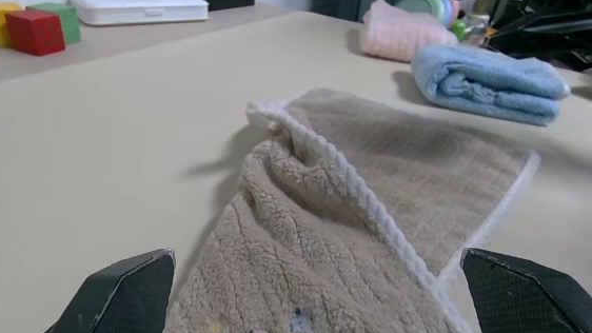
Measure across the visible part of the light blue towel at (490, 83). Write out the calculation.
Physical size ≈ 16.5 cm
Endpoints: (412, 68), (563, 97)
Size in pixels = √((563 − 412)² + (97 − 68)²) = 154 px
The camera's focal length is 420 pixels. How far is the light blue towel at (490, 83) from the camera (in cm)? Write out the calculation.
Distance = focal length × physical size ÷ size in pixels = 420 × 16.5 ÷ 154 = 45.0 cm
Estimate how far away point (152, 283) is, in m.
0.086
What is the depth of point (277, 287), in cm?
19.9
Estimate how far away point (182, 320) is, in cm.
17.9
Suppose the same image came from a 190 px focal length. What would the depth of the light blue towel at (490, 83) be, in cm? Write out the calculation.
Distance = focal length × physical size ÷ size in pixels = 190 × 16.5 ÷ 154 = 20.4 cm
